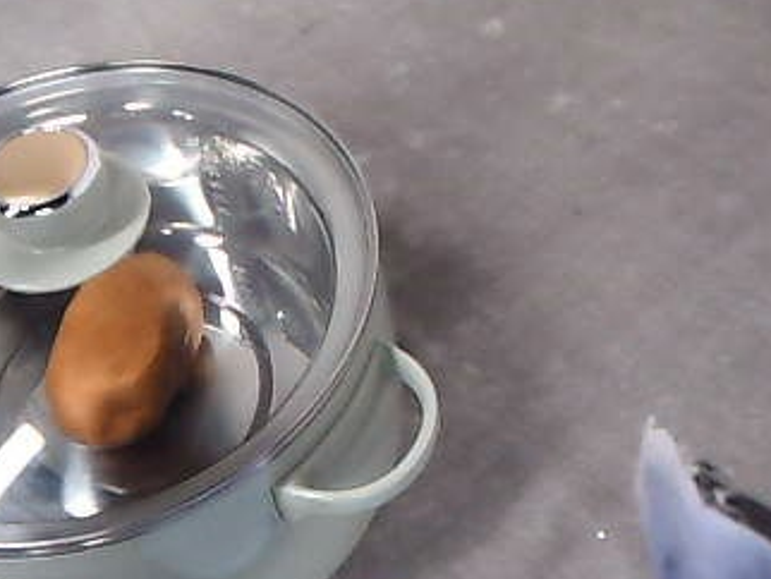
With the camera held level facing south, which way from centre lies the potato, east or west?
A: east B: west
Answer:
A
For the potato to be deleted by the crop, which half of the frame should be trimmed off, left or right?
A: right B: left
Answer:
B
